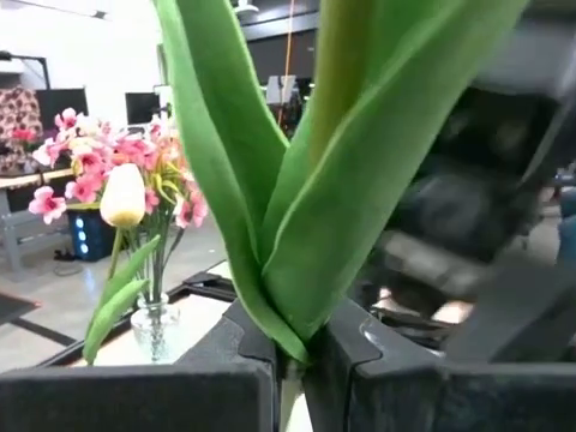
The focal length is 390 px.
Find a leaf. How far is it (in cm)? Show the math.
Position in the image: (341, 208)
Edge pixels: (341, 124), (416, 171)
Span in pixels = √((416 - 341)² + (171 - 124)²) = 89 px
Real span ≈ 1.5 cm
Depth = focal length · real span / span in pixels = 390 · 1.5 / 89 = 6.6 cm
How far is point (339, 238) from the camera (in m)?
0.065
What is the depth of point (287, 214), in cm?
6.7
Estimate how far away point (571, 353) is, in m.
0.118
